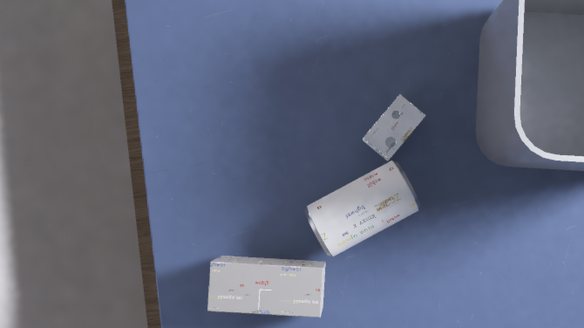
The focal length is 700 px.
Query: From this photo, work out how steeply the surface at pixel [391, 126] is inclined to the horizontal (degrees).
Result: 0°
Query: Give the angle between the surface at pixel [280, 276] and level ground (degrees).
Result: 0°
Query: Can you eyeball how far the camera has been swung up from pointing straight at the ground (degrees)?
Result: 5°
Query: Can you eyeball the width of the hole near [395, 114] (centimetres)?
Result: 1cm
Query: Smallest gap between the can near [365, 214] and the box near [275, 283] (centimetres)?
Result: 1cm
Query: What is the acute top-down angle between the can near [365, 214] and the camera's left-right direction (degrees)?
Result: 28°
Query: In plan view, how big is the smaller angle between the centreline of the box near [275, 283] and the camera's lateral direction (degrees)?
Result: 3°
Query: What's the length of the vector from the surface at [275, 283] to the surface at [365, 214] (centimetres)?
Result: 13cm
